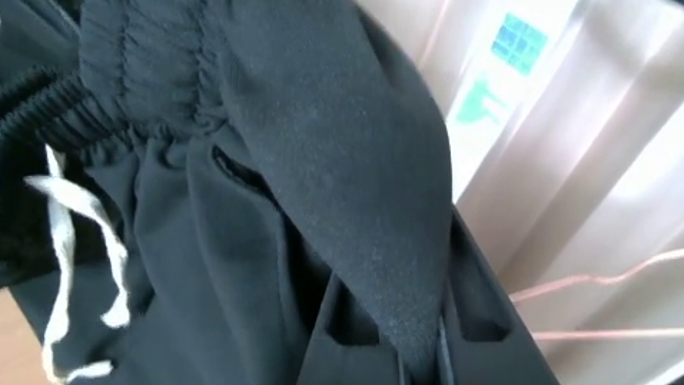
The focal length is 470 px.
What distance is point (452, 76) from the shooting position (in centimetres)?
71.7

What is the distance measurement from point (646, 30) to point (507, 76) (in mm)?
182

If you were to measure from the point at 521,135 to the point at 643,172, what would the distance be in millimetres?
168

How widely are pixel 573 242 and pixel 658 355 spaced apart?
0.173 metres

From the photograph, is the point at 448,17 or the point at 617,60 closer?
the point at 617,60

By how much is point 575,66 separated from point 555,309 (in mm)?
355

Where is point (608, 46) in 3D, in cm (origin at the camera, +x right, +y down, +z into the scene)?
(31.8, -17.4, 53.6)

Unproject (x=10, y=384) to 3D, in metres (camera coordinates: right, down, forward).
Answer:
(-0.739, 0.428, 1.023)

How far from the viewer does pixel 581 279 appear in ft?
1.972

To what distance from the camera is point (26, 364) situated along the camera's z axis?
1.060 m

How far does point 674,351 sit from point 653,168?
22.4 cm

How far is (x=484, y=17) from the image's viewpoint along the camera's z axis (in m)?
0.650

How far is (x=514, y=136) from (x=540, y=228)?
0.146 meters

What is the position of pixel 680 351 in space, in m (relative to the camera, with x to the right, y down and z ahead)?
(0.406, 0.190, 0.513)

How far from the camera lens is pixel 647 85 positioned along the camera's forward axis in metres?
0.514

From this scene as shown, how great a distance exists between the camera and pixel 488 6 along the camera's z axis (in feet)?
2.100

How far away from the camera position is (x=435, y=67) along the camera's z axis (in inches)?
29.32

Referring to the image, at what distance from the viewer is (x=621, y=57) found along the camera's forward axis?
0.530 metres

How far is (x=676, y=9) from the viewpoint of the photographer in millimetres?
478

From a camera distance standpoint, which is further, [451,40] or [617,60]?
[451,40]
